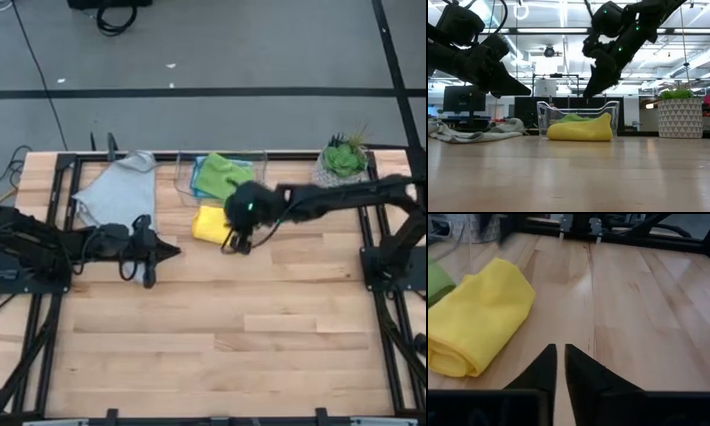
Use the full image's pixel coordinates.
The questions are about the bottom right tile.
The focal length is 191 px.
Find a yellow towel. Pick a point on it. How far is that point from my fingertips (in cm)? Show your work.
Where the fingertips would meet: pixel (564, 355), depth ≈ 11.0 cm
Yellow towel: pixel (474, 314), depth ≈ 20.1 cm
Ahead = object depth - fingertip depth = 20.1 - 11.0 = 9.1 cm
Right of the fingertips ≈ -8.6 cm
Down from the fingertips ≈ -2.7 cm
Straight-line distance = √(ahead² + right² + down²) = √(9.1² + (-8.6)² + (-2.7)²) = 12.8 cm
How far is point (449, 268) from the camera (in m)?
0.38
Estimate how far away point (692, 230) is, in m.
0.57
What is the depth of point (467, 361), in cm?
18.3
